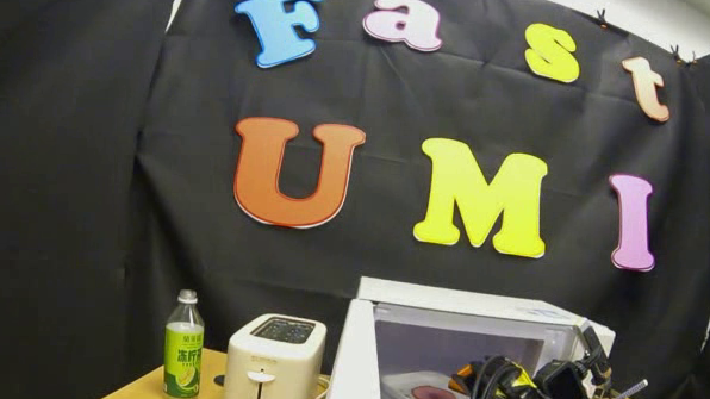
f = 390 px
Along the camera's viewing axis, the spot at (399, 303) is 50 cm out.
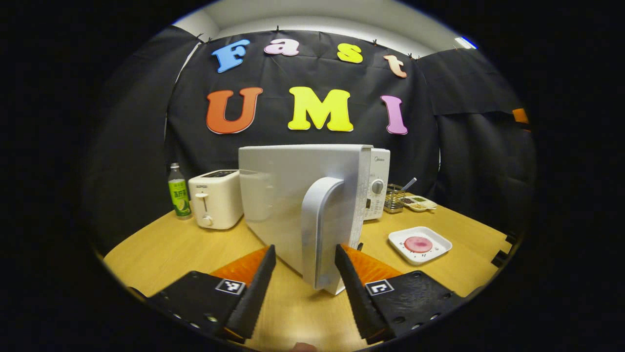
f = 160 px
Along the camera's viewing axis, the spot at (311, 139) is 78 cm out.
